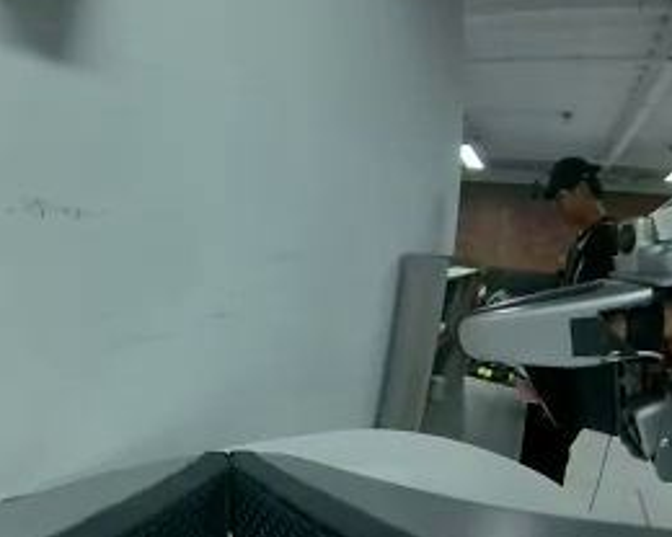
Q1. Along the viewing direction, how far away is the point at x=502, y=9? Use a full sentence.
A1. The point at x=502, y=9 has a depth from the camera of 2.19 meters.

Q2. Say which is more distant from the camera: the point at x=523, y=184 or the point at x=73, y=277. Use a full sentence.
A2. Given the point at x=523, y=184 and the point at x=73, y=277, the farther one from the lens is the point at x=523, y=184.

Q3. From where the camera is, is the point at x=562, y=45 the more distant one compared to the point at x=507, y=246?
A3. Nope.

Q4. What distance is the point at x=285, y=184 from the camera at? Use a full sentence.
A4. Relative to the camera, the point at x=285, y=184 sits at a depth of 0.66 meters.

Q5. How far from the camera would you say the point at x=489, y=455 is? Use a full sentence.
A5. The camera's distance to the point at x=489, y=455 comes out to 0.63 meters.

